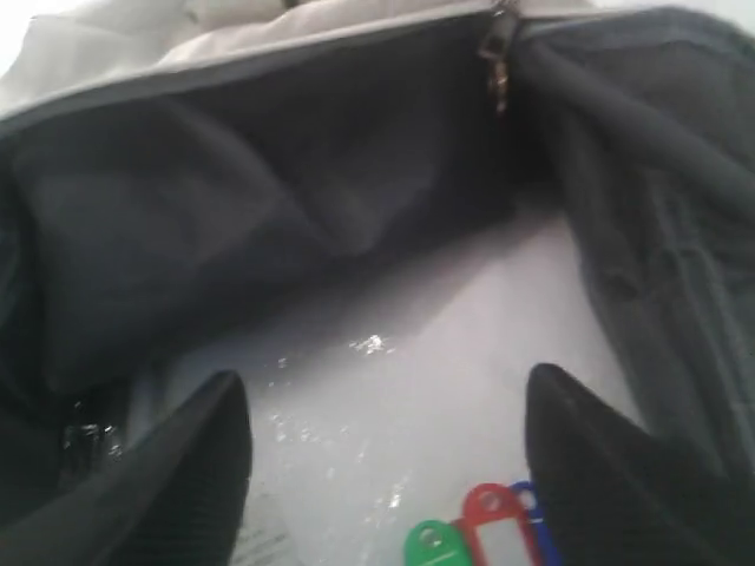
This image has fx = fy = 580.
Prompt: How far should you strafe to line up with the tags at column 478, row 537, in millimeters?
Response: That's 35 mm right.

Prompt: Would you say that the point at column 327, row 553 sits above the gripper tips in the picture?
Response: No.

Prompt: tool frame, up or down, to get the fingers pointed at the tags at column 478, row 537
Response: It's down in the gripper's frame.

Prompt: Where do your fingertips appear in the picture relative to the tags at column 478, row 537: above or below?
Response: In the picture, the fingertips are above the tags at column 478, row 537.

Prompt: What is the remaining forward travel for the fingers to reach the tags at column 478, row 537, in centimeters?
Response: It's 6.0 cm.

